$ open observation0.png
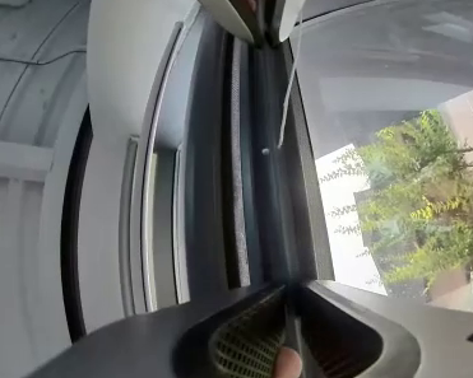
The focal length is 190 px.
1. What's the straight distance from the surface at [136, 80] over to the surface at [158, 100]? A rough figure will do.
32 cm
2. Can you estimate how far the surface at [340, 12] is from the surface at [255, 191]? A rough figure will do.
37 cm
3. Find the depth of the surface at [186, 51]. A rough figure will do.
41 cm
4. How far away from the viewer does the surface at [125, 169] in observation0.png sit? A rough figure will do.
78 cm
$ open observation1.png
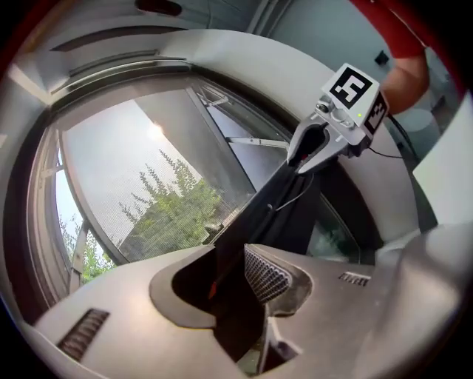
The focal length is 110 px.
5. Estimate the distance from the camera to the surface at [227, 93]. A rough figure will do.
39 cm
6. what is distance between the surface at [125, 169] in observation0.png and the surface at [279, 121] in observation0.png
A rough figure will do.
81 cm
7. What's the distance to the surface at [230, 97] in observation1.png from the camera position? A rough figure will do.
40 cm
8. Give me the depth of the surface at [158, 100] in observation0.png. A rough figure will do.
31 cm
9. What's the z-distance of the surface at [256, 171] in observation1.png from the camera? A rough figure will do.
62 cm
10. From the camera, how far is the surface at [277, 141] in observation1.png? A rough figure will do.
41 cm
